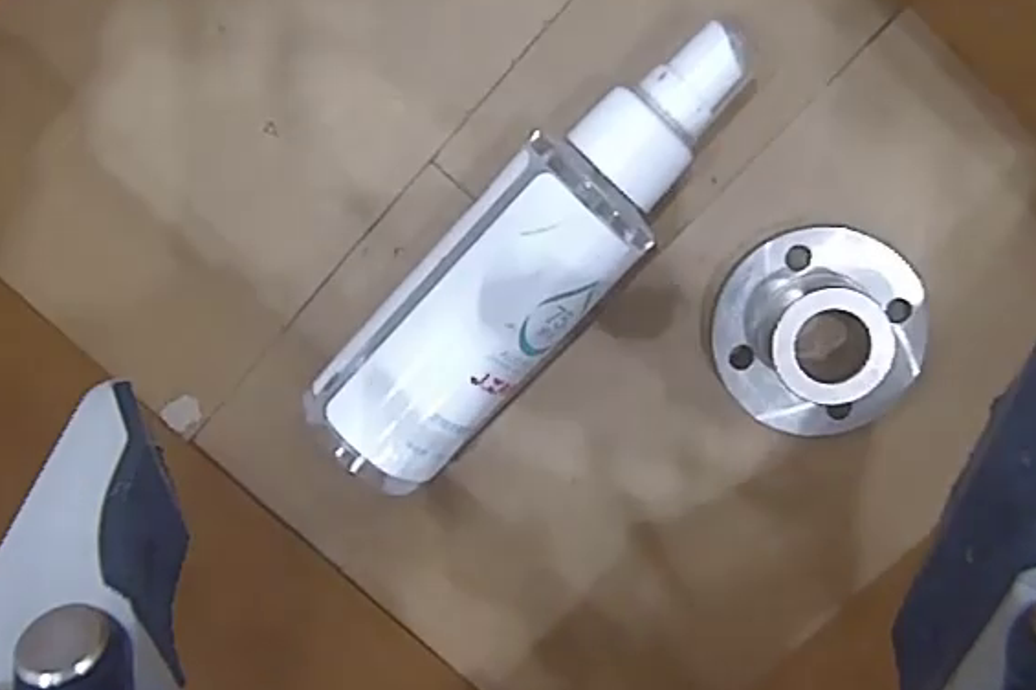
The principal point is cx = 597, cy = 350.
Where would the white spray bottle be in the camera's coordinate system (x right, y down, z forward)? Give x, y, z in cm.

(-1.4, -1.8, 20.6)

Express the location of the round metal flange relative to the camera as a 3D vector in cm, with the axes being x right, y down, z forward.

(6.5, -0.9, 22.7)

